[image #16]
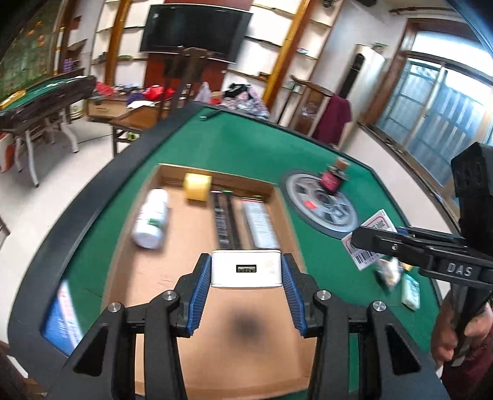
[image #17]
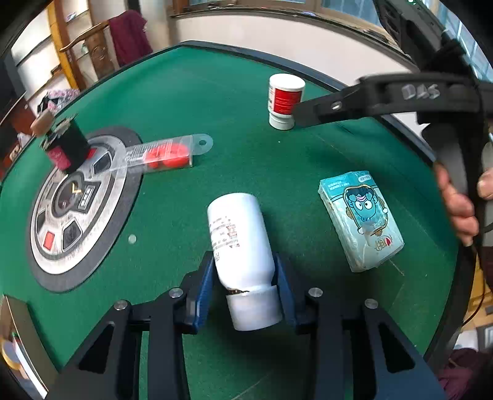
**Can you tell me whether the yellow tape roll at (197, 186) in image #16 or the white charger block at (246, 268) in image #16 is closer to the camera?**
Should be the white charger block.

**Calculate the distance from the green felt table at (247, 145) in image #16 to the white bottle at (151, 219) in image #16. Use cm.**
Roughly 36.7 cm in a straight line.

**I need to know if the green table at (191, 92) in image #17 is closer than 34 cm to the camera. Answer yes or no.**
yes

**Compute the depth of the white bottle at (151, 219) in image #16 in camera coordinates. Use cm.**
20.3 cm from the camera.

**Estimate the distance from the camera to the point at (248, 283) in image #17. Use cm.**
About 9.2 cm from the camera.

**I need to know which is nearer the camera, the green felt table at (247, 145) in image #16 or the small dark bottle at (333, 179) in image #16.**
Pretty sure it's the small dark bottle.

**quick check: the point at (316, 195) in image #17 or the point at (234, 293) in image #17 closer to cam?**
Closer: the point at (234, 293) in image #17

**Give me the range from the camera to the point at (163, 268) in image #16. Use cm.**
19.6 cm from the camera.

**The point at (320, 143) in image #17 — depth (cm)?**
Roughly 18.2 cm.

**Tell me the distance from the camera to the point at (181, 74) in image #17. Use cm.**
27.6 cm from the camera.

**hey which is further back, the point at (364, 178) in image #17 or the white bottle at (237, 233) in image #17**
The point at (364, 178) in image #17 is further.

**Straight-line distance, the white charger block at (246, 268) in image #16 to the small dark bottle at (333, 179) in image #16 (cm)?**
approx 38.8 cm

